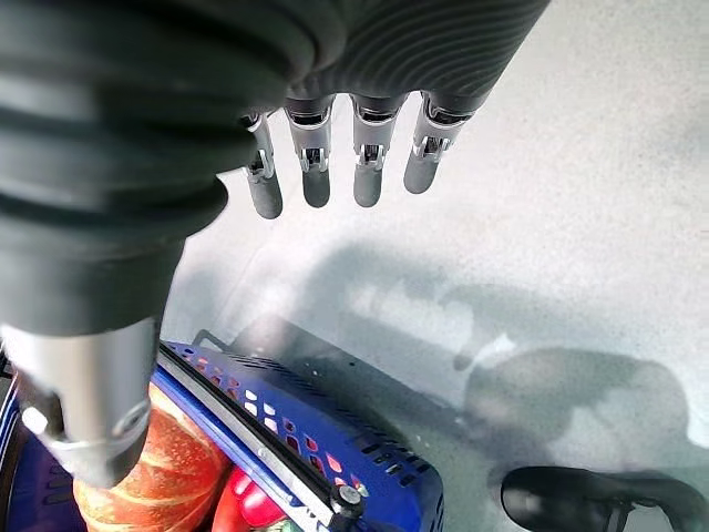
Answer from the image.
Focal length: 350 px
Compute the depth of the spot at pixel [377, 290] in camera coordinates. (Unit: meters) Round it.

0.65m.

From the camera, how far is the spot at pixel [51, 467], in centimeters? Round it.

Roughly 43cm from the viewpoint.

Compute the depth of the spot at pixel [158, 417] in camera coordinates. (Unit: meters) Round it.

The depth is 0.40m.

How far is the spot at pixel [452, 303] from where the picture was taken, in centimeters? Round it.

Roughly 58cm from the viewpoint.

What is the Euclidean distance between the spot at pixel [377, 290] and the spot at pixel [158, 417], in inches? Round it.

They're about 16in apart.

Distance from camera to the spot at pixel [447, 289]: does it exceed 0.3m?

yes

